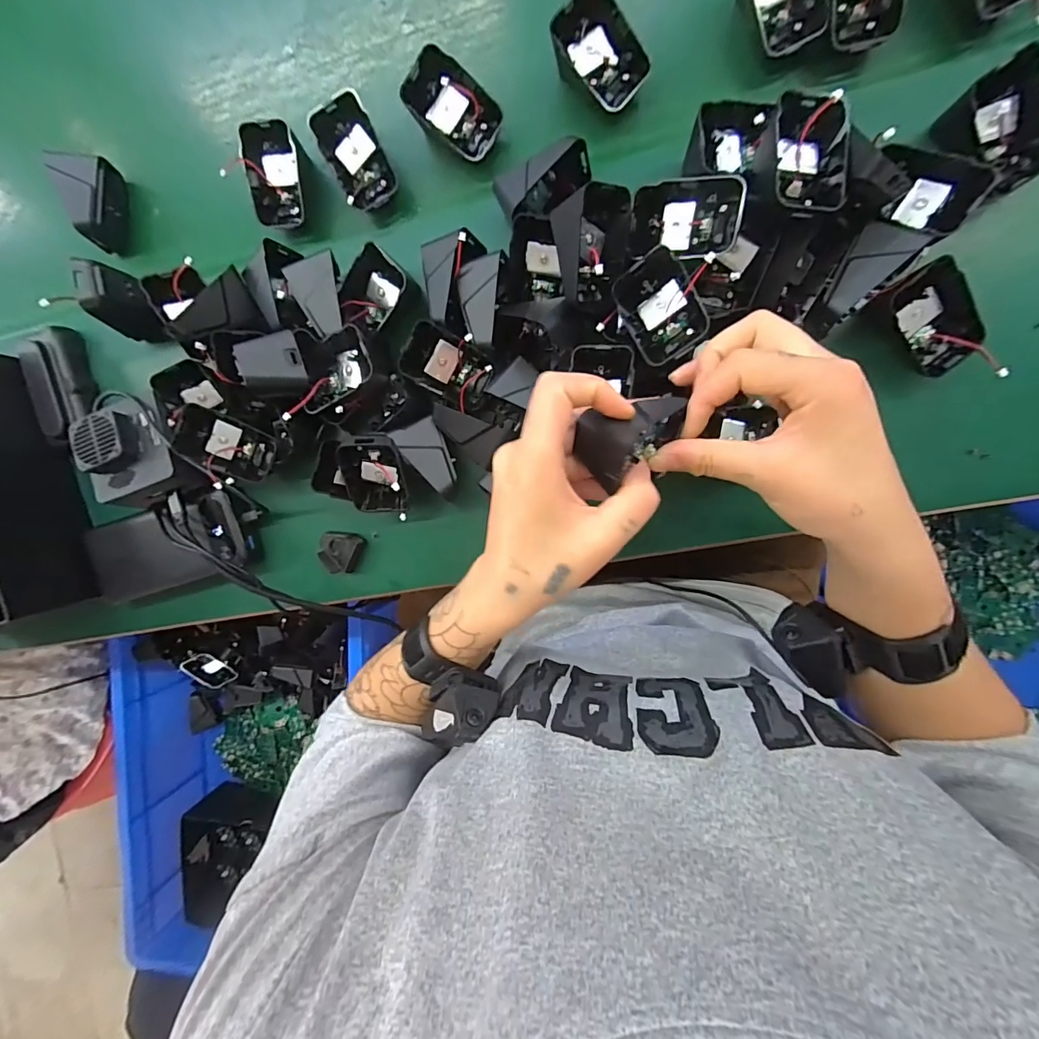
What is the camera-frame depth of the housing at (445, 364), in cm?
35.3
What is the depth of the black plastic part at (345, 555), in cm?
39.9
